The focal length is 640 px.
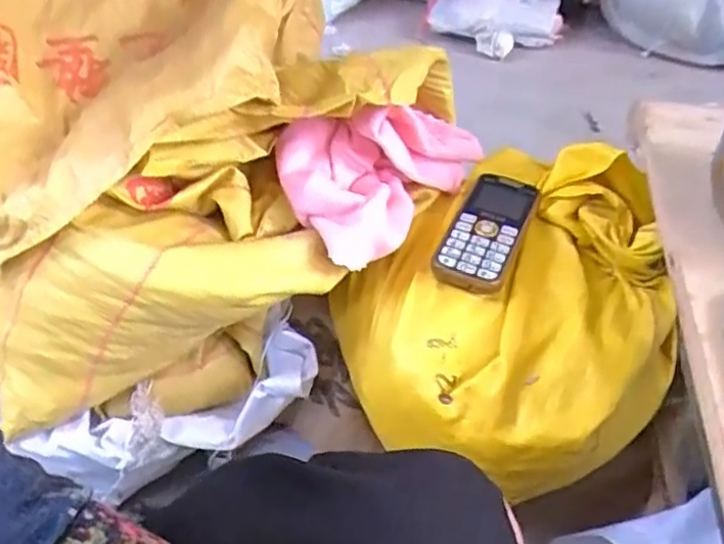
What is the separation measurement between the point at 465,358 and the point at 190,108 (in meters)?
0.266

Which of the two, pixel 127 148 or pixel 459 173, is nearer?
pixel 127 148

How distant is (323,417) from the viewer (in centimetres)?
58.2

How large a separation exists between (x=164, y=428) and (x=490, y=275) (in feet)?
1.023

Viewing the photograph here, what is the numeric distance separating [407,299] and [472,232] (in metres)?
0.080

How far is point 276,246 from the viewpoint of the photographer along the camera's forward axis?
49.7cm

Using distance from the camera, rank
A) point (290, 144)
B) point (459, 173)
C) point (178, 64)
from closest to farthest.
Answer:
point (178, 64)
point (290, 144)
point (459, 173)

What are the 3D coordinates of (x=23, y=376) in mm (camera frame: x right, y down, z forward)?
(-280, 87, 531)

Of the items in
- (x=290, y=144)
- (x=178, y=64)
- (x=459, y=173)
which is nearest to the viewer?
(x=178, y=64)

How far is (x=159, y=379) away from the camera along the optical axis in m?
0.574

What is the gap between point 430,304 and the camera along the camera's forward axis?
19.88 inches

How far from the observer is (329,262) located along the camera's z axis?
0.495m

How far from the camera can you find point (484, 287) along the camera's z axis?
50.5 centimetres

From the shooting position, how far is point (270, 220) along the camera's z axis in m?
0.524

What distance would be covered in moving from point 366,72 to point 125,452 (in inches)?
14.89

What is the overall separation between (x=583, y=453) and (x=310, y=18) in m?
0.531

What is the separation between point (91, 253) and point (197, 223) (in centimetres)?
8.4

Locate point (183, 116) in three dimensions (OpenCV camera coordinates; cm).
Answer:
(-12.2, -10.6, 43.9)

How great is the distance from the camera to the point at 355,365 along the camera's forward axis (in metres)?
0.521

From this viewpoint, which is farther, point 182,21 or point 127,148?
point 182,21

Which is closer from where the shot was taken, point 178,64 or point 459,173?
point 178,64

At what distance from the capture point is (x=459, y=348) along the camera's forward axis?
1.589 feet

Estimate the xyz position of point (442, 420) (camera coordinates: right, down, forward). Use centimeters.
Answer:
(5.9, 11.0, 47.3)
